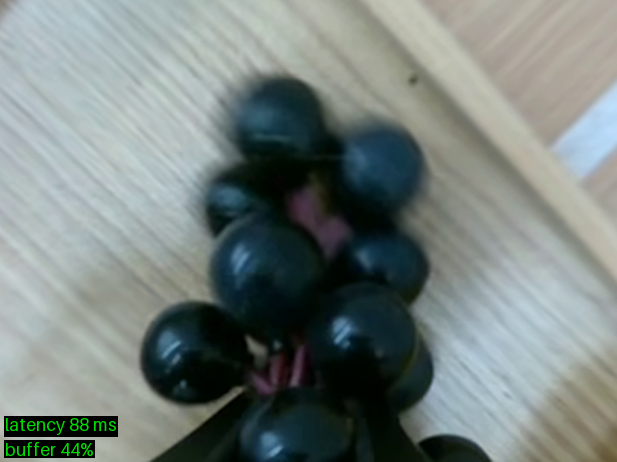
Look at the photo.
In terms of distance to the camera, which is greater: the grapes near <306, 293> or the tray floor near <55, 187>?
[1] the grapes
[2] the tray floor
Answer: 2
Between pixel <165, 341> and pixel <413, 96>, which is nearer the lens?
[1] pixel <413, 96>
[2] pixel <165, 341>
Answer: 2
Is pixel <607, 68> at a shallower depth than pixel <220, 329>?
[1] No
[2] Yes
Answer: 1
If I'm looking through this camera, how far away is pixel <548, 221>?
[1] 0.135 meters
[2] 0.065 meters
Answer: 1
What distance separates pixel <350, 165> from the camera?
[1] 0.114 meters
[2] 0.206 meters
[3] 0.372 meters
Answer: 1
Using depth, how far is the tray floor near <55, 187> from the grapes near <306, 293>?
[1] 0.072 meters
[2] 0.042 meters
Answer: 1
